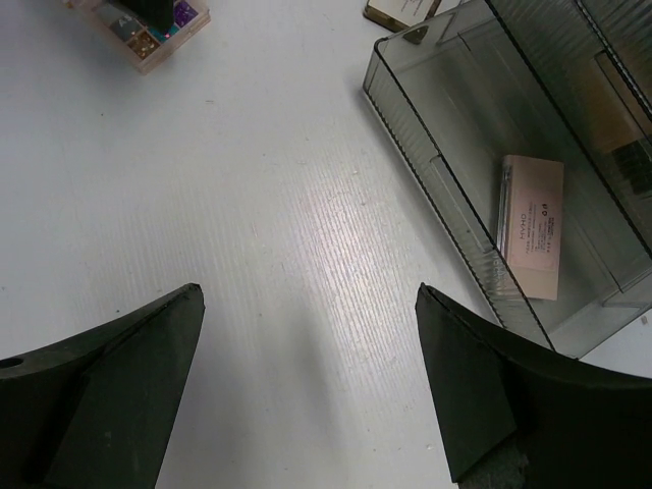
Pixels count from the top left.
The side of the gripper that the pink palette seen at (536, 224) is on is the right.
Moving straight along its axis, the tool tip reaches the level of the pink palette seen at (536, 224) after 12.0 centimeters.
